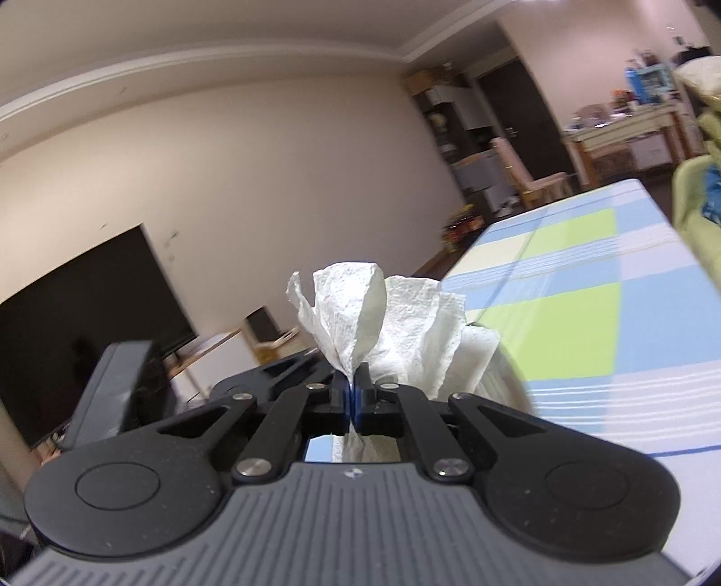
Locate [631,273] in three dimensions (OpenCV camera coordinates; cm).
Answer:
(32.2, -2.4, 29.6)

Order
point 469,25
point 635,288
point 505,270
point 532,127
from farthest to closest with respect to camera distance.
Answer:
1. point 532,127
2. point 469,25
3. point 505,270
4. point 635,288

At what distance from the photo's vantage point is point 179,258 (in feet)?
5.74

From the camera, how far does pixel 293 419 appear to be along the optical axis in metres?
0.08

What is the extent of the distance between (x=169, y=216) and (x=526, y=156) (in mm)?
4345

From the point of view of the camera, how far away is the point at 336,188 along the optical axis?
247.7 centimetres

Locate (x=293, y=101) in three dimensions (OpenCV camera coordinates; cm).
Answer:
(-49.0, -151.5, 230.1)

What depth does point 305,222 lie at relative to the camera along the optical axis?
2260 mm

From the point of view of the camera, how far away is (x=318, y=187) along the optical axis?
7.746ft

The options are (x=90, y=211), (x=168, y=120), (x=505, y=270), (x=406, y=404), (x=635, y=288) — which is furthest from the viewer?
(x=168, y=120)

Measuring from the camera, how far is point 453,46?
2.91 meters

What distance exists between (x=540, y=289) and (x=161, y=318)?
170.0cm

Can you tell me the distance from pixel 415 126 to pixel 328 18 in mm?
1661

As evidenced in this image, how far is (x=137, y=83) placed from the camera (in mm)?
1403

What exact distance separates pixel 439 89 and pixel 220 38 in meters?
2.55

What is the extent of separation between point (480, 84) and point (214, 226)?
4110 millimetres

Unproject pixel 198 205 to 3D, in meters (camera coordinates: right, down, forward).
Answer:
(-0.952, -0.539, 1.835)

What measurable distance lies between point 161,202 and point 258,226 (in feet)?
2.10

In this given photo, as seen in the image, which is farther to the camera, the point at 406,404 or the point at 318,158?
the point at 318,158

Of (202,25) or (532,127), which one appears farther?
(532,127)

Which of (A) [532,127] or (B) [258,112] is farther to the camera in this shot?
(A) [532,127]

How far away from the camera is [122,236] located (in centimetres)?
140.5

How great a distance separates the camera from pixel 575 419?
19.9 cm
